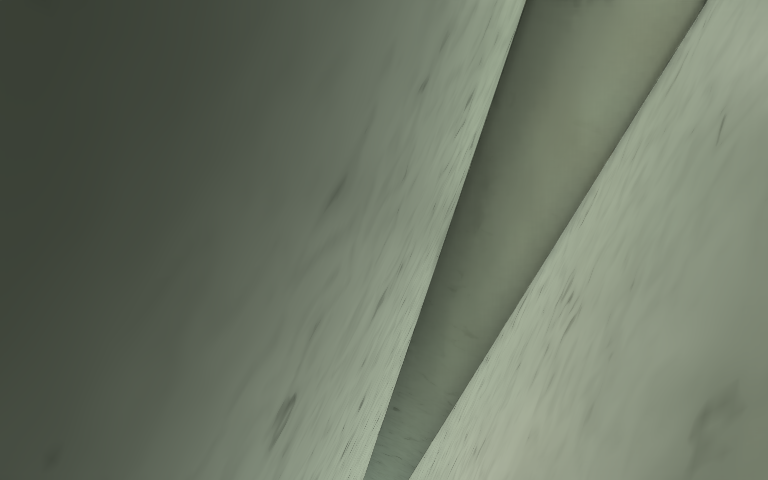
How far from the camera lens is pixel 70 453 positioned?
0.101 meters

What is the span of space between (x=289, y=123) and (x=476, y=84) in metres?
0.278

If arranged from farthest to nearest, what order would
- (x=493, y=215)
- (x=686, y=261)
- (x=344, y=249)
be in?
(x=493, y=215) → (x=344, y=249) → (x=686, y=261)

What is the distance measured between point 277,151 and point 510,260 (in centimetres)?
58.7

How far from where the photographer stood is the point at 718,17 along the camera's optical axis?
339 mm

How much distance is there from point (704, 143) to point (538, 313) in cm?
29.1

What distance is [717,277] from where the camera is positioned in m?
0.177

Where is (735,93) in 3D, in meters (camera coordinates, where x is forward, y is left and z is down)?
(0.242, -0.124, -0.052)

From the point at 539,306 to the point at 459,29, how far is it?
32.7 cm

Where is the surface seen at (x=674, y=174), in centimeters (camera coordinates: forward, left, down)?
(28.0, -11.9, -2.7)

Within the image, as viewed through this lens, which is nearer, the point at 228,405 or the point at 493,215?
the point at 228,405

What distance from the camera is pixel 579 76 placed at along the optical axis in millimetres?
480

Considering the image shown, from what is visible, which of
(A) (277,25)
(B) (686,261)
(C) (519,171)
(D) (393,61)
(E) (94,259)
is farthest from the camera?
(C) (519,171)

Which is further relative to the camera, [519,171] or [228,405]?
[519,171]

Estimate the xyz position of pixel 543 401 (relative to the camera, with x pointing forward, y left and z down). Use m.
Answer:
(0.342, -0.080, 0.081)

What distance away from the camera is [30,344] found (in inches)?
3.12

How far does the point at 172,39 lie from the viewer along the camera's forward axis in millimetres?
80

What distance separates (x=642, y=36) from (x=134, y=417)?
1.343 ft

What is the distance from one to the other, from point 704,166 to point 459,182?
0.343 meters

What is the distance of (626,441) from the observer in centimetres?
19.0

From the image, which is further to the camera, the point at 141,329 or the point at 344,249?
the point at 344,249

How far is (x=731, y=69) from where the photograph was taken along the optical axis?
26.4 centimetres

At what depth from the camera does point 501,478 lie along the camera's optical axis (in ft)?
1.188
